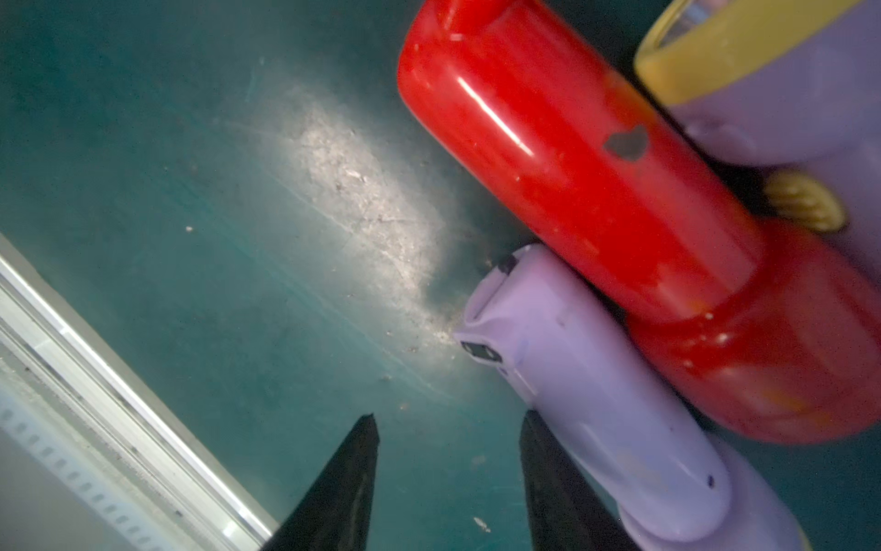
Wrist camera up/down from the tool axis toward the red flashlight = up
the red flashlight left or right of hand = right
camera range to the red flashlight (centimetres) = 7
